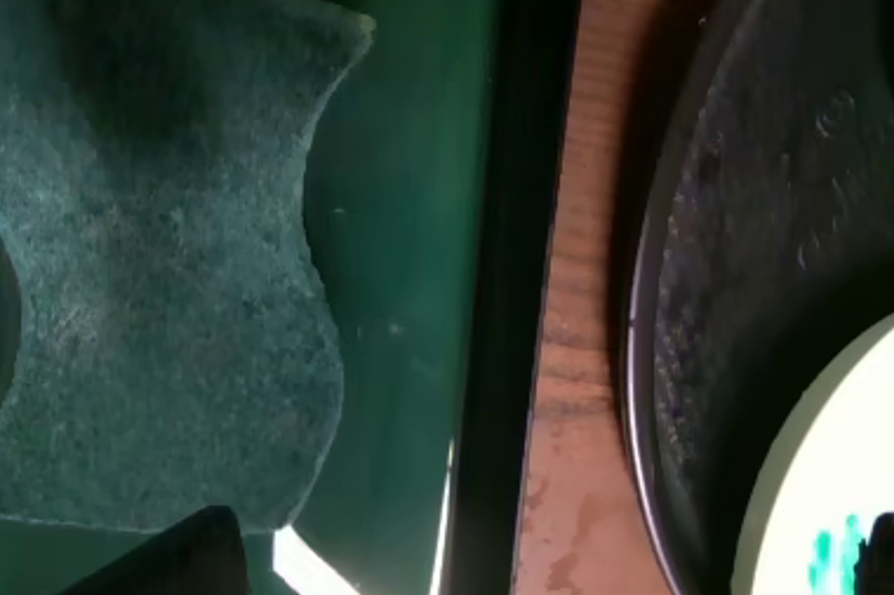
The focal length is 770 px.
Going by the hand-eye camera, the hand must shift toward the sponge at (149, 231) up.
